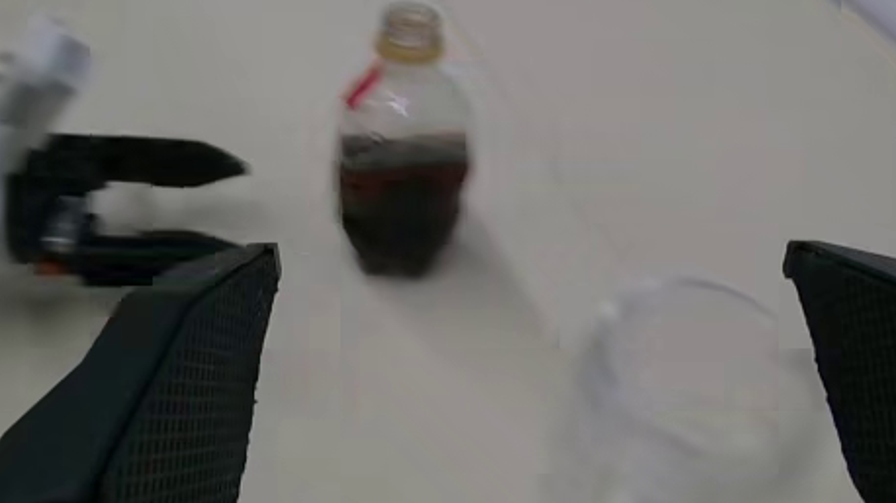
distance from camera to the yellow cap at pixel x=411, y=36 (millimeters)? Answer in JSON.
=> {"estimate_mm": 363}
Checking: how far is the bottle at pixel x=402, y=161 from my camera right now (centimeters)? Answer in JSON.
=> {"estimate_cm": 37.1}
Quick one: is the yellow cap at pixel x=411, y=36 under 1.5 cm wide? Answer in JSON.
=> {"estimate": false}
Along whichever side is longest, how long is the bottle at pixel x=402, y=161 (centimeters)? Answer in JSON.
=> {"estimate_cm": 14.6}
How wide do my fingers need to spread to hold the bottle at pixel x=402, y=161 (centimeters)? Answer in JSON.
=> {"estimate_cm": 6.4}
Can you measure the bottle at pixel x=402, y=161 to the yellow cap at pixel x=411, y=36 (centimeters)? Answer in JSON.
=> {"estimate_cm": 5.9}
